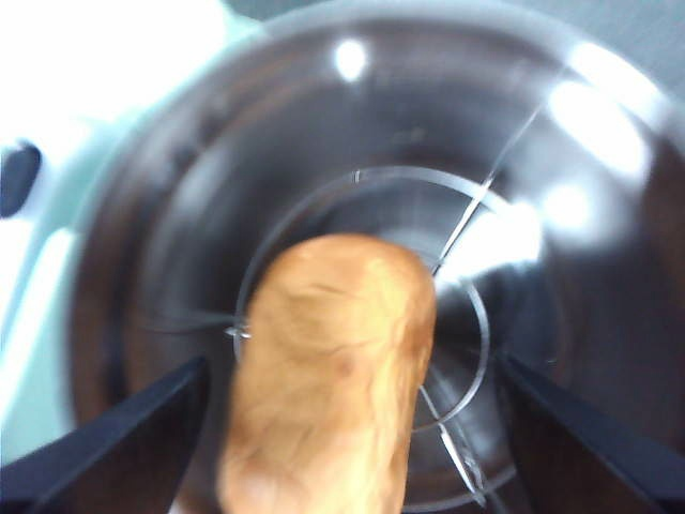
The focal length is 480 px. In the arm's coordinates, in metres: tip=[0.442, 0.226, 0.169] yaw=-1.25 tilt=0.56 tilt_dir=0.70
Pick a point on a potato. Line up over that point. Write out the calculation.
Potato: at (333, 375)
Going straight down, the gripper lands at: (355, 371)
Error right in the image ≈ -0.003 m
Error up in the image ≈ 0.000 m
Image right, in the arm's axes = (cos(yaw), sin(yaw)) = (cos(-1.25), sin(-1.25)) = (0.315, -0.949)
Image up, in the arm's axes = (-sin(yaw), cos(yaw)) = (0.949, 0.315)
Move = error right × image right + error up × image up = -0.003 × (0.315, -0.949) + 0.000 × (0.949, 0.315) = (-0.001, 0.003) m
New position = tip + move = (0.442, 0.226) + (-0.001, 0.003) = (0.441, 0.229) m
Length of the move = √((-0.001)² + 0.003²) = 0.003 m
Lined up to begin with (within 0.02 m)? 0.003 < 0.02, so yes
